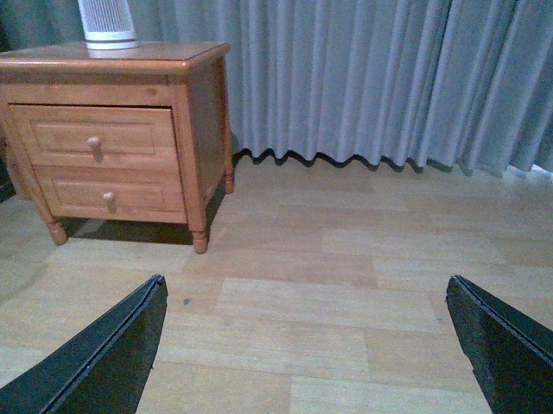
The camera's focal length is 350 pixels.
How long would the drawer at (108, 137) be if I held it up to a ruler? 36.0cm
